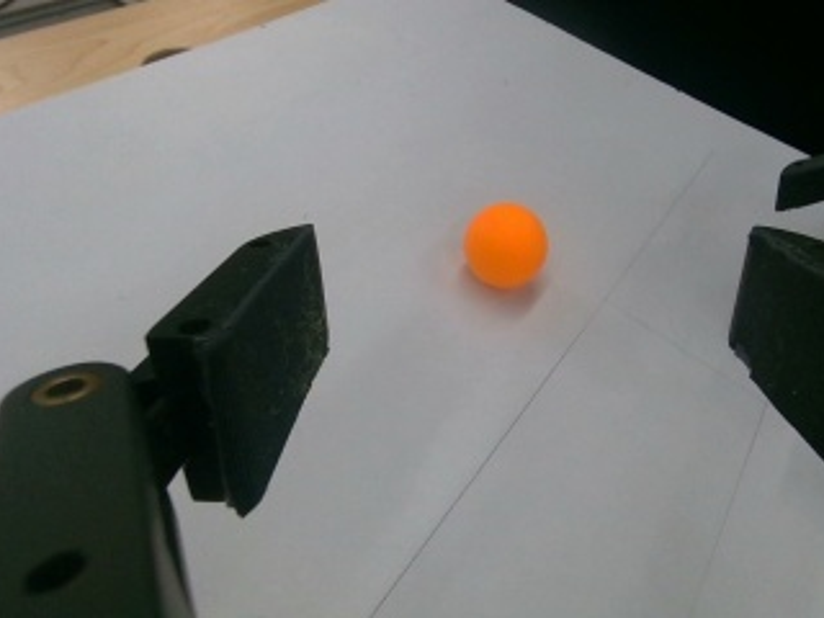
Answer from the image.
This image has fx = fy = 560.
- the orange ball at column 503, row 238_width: 3.8 cm
